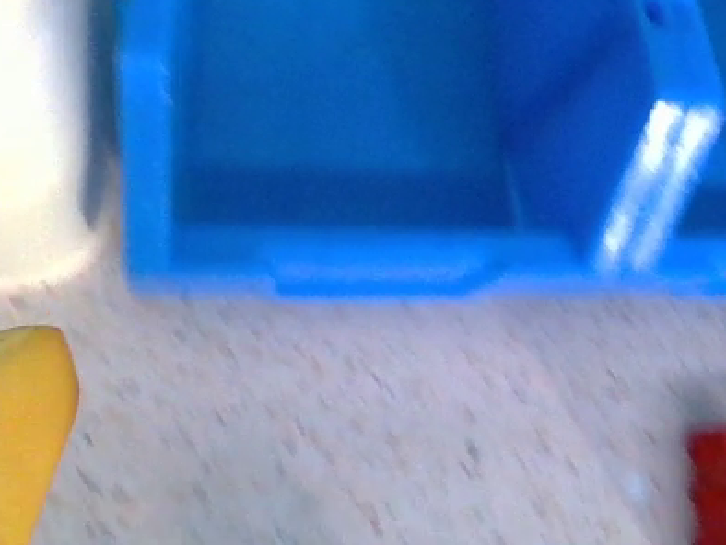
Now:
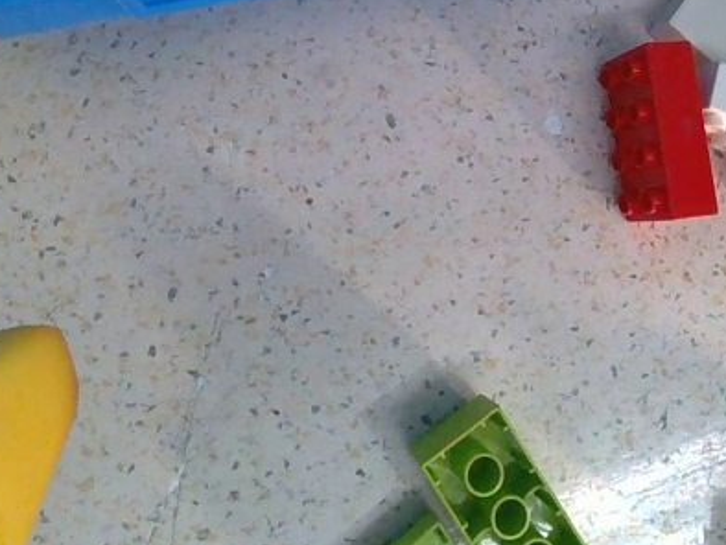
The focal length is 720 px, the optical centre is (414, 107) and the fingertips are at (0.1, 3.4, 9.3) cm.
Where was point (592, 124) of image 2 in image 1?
[676, 497]
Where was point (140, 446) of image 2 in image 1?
out of view
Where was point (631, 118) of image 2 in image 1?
[720, 501]
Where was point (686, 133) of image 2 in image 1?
out of view
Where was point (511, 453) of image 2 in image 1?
out of view
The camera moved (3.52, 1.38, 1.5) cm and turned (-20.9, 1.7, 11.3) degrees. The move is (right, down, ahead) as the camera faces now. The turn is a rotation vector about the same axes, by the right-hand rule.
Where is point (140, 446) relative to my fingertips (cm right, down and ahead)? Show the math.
Same point in image 1: out of view, so can't triangulate
Estimated depth ~ 22.6 cm
Right of the camera ~ -8.7 cm
Down from the camera ~ 10.8 cm
From the fingertips = (right, down, depth) - fingertips = (-8.7, 10.8, 22.6) - (0.1, 3.4, 9.3) = (-8.8, 7.4, 13.3) cm
Is that point where the fingertips would close? no
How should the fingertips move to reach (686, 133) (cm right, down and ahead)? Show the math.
Same point in image 1: out of view, so can't triangulate
Estimated depth ~ 25.4 cm
Right of the camera = (x - centre x) * depth / focal length = (686 - 414) * 25.4 / 720 = 9.6 cm
Down from the camera = (y - centre y) * depth / focal length = (133 - 107) * 25.4 / 720 = 0.9 cm
From the fingertips = (right, down, depth) - fingertips = (9.6, 0.9, 25.4) - (0.1, 3.4, 9.3) = (9.5, -2.5, 16.1) cm
Is that point where the fingertips would close? no
